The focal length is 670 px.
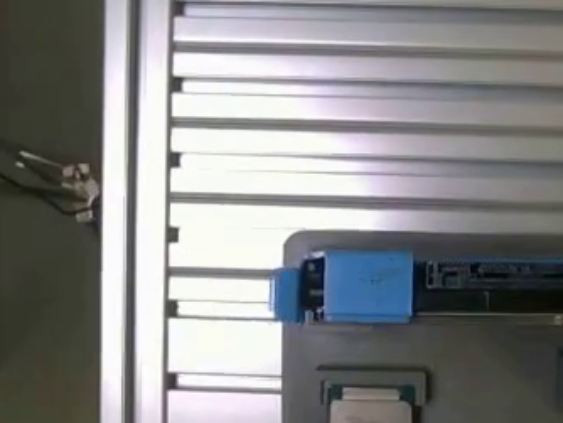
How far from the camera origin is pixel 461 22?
1.154ft

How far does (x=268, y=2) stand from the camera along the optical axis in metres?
0.367

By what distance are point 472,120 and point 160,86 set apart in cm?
16.7

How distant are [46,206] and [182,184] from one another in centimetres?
92.8

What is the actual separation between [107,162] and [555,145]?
23.8cm

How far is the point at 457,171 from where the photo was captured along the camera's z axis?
34.9cm

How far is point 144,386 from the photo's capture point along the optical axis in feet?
1.198

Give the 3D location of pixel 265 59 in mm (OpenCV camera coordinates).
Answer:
(-7, -80, 364)

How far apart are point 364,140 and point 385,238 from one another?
0.053 m

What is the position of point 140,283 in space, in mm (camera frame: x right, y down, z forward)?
(-76, 40, 369)

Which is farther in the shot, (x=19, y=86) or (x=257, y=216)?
(x=19, y=86)

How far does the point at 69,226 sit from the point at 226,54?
0.920 meters

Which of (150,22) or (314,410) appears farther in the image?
(150,22)

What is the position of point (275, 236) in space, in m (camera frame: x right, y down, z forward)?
(-0.003, 0.014, 0.359)

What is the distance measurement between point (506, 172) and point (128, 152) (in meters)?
0.202

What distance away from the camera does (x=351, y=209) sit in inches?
13.95

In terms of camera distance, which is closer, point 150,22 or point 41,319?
point 150,22

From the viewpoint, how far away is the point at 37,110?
1.224 m

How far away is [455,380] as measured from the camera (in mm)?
333

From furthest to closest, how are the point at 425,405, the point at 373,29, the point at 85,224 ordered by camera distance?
the point at 85,224 > the point at 373,29 > the point at 425,405

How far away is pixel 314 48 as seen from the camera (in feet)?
1.190

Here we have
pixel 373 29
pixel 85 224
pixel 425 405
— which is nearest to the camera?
pixel 425 405

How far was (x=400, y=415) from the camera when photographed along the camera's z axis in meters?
0.325
